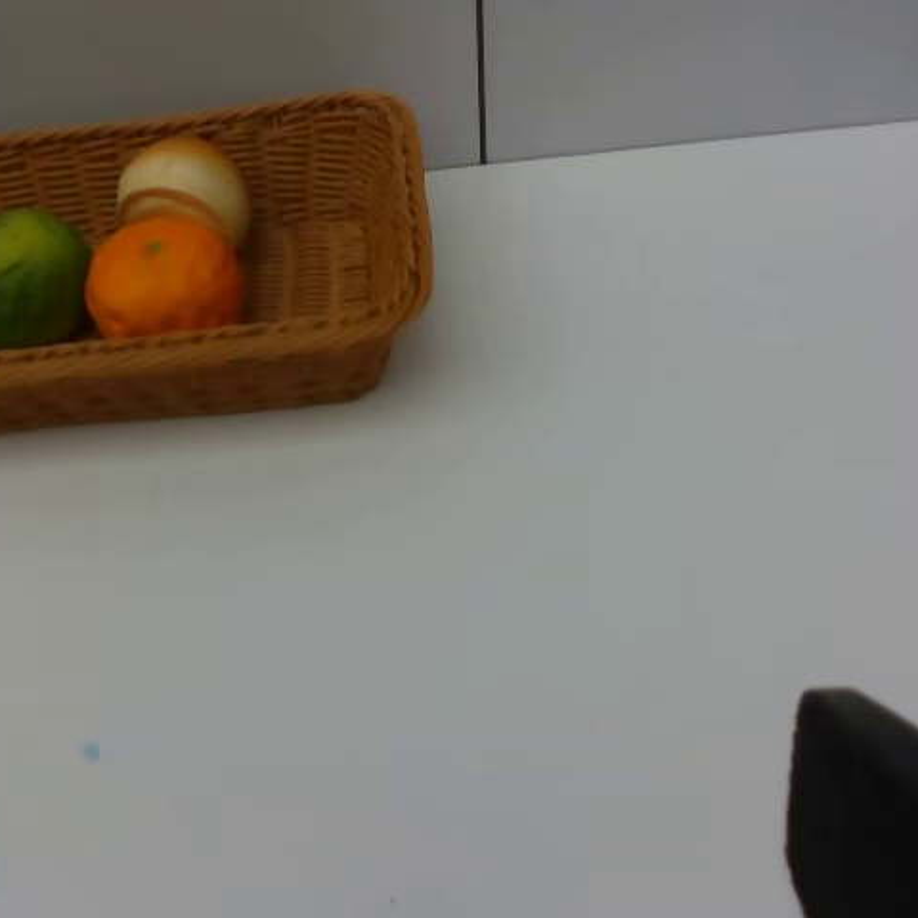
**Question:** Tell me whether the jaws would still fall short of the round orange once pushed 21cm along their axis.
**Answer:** yes

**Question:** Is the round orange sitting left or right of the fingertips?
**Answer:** left

